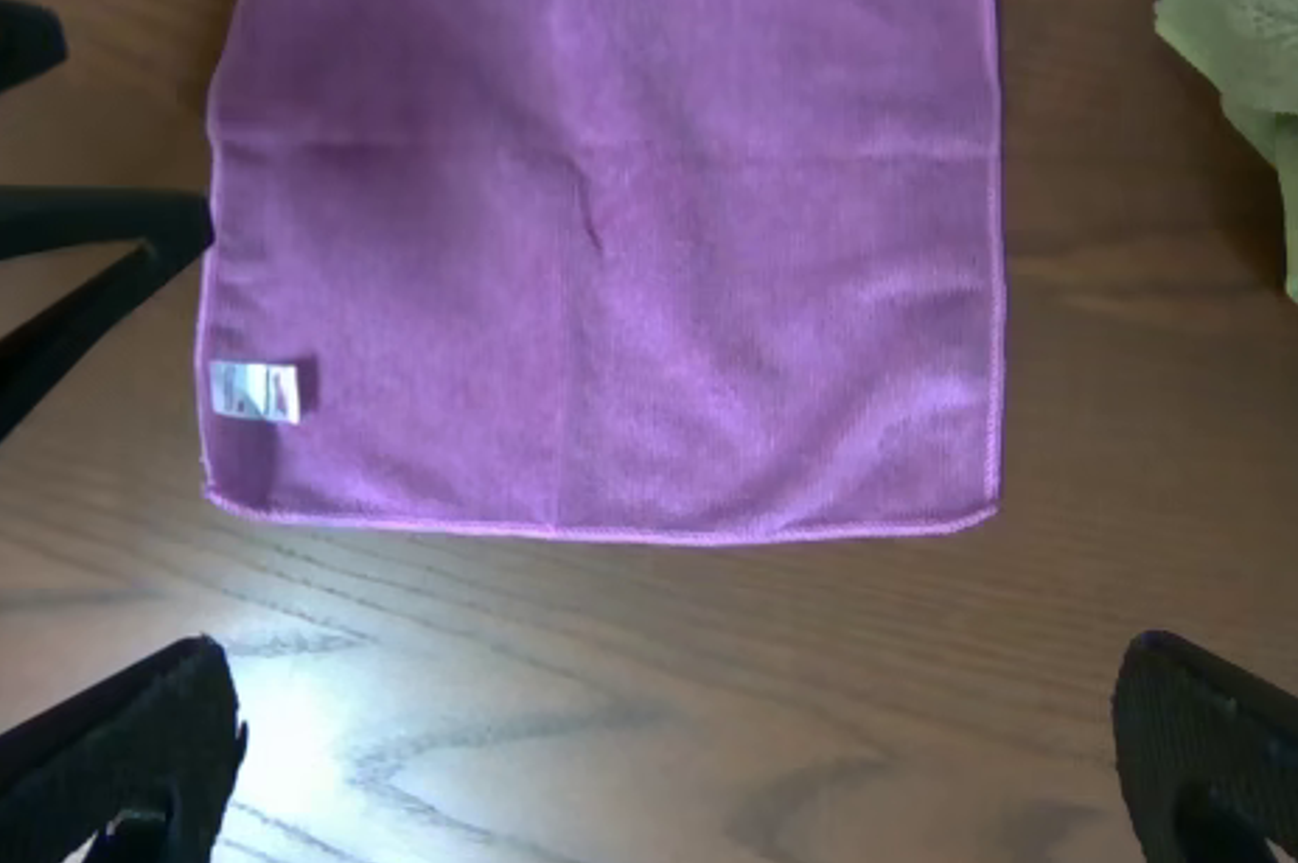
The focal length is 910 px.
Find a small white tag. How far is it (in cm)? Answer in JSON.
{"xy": [250, 388], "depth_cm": 34.0}
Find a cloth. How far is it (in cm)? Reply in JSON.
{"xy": [604, 99], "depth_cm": 34.4}
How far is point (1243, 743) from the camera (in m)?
0.073
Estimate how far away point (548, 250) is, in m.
0.341
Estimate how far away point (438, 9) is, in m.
0.348
